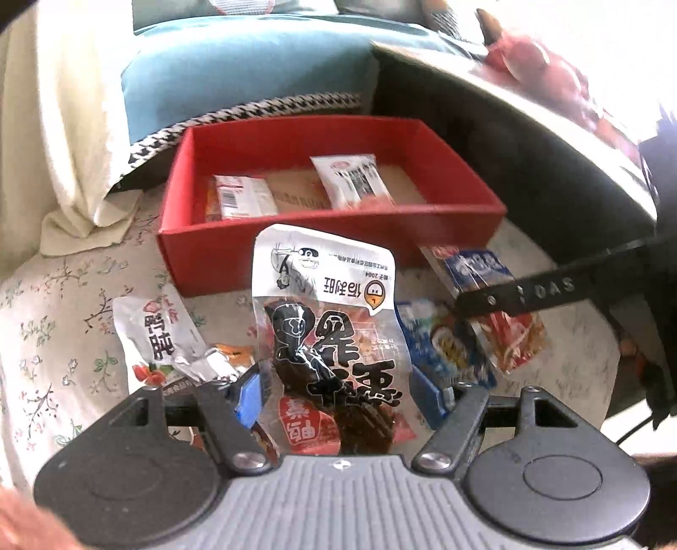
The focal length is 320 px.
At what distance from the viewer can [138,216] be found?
0.282 meters

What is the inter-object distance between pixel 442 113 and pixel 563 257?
0.802 feet

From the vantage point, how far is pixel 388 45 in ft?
1.181

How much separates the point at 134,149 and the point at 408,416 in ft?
1.120

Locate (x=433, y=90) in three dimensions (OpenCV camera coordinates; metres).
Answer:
(0.122, -0.267, 0.340)

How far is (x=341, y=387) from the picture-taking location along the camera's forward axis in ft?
0.430

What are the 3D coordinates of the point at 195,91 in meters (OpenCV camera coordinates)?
(-0.152, -0.213, 0.257)

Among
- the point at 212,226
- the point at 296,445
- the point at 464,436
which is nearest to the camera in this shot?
the point at 464,436

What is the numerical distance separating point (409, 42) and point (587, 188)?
0.413m

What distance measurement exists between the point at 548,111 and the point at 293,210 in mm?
408

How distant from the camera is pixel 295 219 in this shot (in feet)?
0.658

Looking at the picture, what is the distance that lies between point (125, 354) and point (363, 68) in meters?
0.465

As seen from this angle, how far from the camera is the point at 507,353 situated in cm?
19.5

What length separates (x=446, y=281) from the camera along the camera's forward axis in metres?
0.225

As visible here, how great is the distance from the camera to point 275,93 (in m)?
0.319

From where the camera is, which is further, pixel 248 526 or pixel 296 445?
pixel 296 445

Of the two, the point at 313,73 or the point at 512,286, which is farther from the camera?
the point at 313,73

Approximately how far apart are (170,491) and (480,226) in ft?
0.920

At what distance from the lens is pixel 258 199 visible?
0.292 meters

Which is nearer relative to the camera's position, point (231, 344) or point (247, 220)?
point (247, 220)

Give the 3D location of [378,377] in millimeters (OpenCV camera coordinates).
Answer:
(17, 37, 136)

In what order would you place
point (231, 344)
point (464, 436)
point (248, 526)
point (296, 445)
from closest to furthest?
point (248, 526)
point (464, 436)
point (296, 445)
point (231, 344)

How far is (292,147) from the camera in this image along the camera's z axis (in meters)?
0.334
